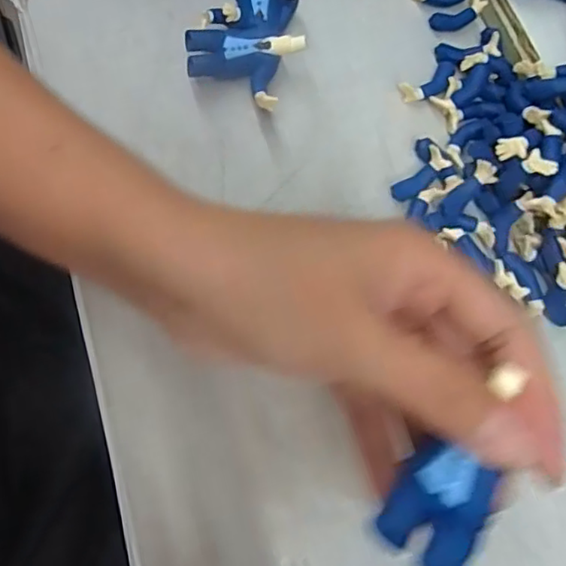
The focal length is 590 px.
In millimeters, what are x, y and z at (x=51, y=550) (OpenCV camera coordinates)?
(-130, 140, 356)

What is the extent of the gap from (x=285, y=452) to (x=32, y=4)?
0.252 metres

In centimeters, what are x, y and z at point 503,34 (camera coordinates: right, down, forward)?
(10.6, -12.1, 27.6)

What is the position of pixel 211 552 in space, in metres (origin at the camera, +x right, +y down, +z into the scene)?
(-0.030, 0.099, 0.259)

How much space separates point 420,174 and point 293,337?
13.4 cm

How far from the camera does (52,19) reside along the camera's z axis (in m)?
0.282

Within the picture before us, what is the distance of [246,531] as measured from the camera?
260 millimetres

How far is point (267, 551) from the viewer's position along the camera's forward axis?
26.0cm

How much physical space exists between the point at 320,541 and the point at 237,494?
35 millimetres

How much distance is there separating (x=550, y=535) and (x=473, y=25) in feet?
0.730

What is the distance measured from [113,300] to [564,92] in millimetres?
218

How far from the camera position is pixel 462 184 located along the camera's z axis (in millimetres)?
271

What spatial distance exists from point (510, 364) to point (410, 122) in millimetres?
141

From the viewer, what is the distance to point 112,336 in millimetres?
263

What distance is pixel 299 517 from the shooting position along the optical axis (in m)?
0.262

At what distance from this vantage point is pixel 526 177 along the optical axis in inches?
10.23

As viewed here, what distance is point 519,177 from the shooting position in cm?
26.2

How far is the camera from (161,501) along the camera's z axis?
0.263m
